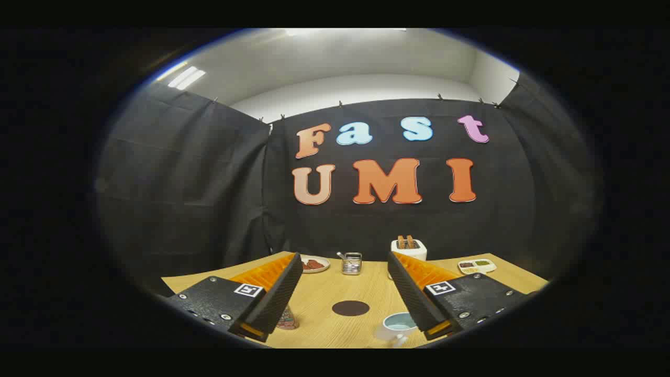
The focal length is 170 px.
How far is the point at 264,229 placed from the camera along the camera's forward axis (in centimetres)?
98.8

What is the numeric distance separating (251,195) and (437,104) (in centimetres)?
128.7

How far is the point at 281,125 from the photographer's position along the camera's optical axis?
1076mm

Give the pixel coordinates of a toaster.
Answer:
(408,248)

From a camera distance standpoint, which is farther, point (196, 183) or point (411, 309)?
point (196, 183)

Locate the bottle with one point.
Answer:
(287,318)

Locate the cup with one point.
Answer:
(395,326)

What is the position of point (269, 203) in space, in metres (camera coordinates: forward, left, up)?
(1.006, 0.425, -0.056)

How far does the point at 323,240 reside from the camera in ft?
2.928

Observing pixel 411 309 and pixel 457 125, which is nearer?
pixel 411 309

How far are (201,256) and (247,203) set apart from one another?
1.577ft

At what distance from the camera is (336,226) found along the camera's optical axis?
0.874m

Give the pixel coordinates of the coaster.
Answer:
[350, 307]

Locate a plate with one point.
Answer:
(315, 264)

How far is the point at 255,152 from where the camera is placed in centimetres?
101.3

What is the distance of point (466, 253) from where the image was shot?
62.5 cm

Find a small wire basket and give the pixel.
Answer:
(352, 263)

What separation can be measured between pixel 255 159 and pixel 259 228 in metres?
0.508

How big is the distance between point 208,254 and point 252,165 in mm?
694

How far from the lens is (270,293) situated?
6.9 centimetres

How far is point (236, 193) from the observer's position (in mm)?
913

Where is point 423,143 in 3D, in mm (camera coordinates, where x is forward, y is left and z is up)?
(754, -427, 299)
